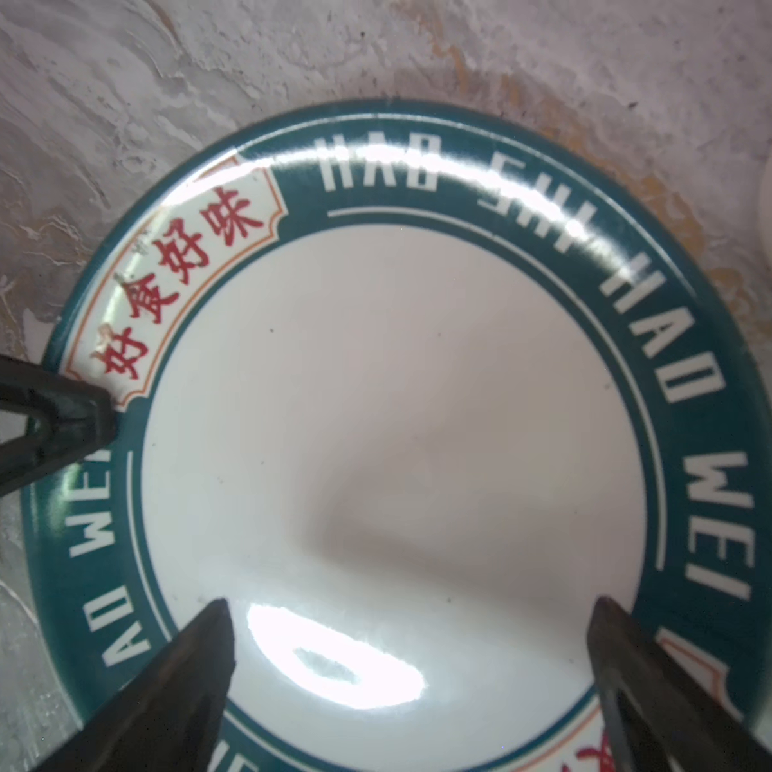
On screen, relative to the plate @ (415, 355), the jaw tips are lower.
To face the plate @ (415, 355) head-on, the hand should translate 0.2 centimeters right and 4.2 centimeters up.
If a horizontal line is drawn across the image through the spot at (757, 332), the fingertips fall below it.
